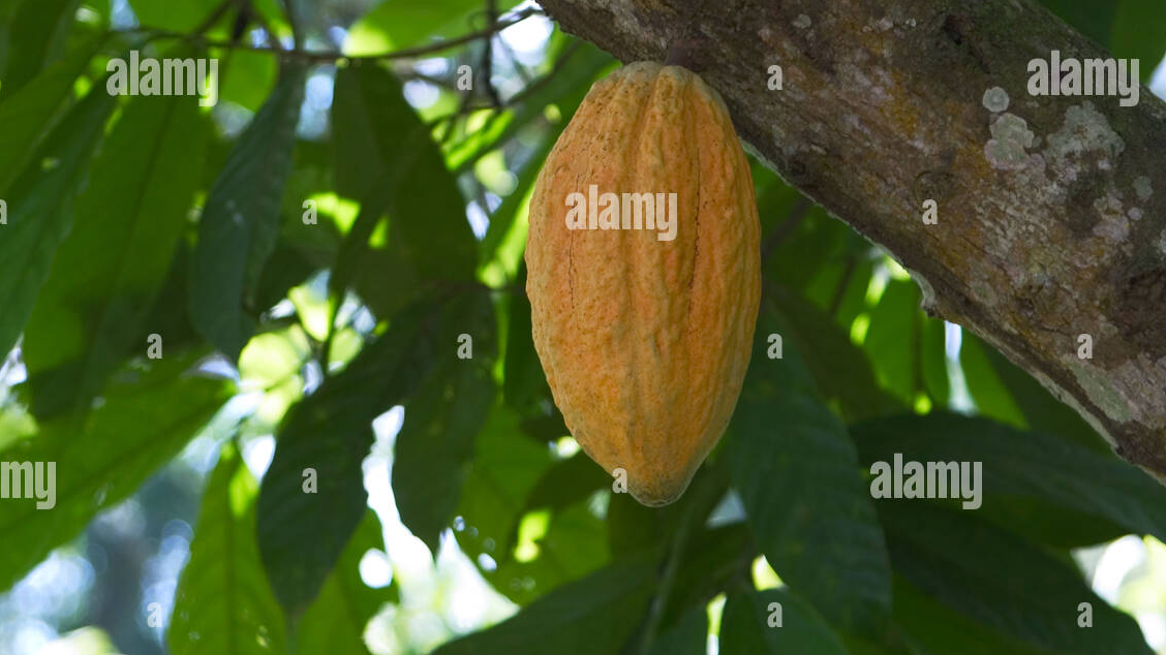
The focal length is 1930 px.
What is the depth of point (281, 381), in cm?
112.6
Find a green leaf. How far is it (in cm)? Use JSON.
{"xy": [1037, 472], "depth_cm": 92.0}
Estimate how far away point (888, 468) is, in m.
0.96
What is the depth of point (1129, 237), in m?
0.66
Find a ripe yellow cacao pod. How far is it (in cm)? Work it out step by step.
Location: (647, 276)
Endpoints: (643, 501), (647, 62)
Size in the image = sqrt((647 - 643)^2 + (501 - 62)^2) = 439 px
Physical size ≈ 15.1 cm
Distance = focal length * physical size / size in the image = 1930 * 15.1 / 439 = 66.4 cm
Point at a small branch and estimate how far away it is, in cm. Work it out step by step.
Location: (330, 53)
Endpoints: (112, 32), (540, 12)
Size in the image = sqrt((540 - 112)^2 + (32 - 12)^2) = 428 px
Physical size ≈ 23.8 cm
Distance = focal length * physical size / size in the image = 1930 * 23.8 / 428 = 107.3 cm
